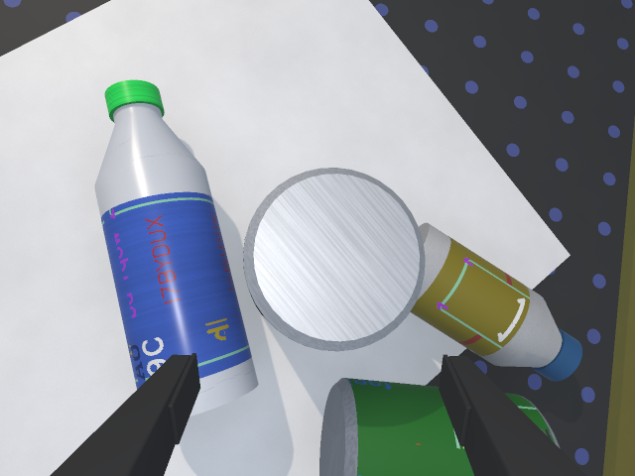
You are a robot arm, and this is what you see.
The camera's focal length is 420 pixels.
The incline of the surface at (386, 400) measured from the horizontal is 58 deg.
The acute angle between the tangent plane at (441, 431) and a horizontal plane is 35 deg.
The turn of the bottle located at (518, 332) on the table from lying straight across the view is 32 deg.
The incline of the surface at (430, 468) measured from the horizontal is 9 deg.
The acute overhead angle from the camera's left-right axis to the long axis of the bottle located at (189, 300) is 74 deg.
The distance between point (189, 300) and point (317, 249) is 0.08 m.
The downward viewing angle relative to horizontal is 77 deg.
